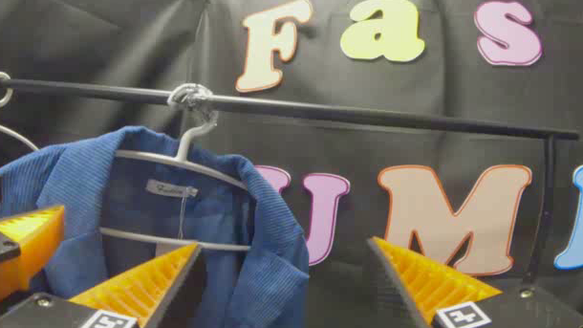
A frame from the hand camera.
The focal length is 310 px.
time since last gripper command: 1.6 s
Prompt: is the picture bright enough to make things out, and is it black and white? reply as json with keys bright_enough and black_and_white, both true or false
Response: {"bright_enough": true, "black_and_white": false}

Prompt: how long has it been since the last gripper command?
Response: it's been 1.6 seconds since the last gripper command.

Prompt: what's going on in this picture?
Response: a blue garment hangs on a white hanger from a dark rail, in front of a black backdrop with colourful cut-out letters, with orange gripper fingers in the foreground.

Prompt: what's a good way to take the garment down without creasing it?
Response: lift it by the hanger's hook

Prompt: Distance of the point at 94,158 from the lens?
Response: 0.248 m.

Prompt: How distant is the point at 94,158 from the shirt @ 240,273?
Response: 0.218 m.

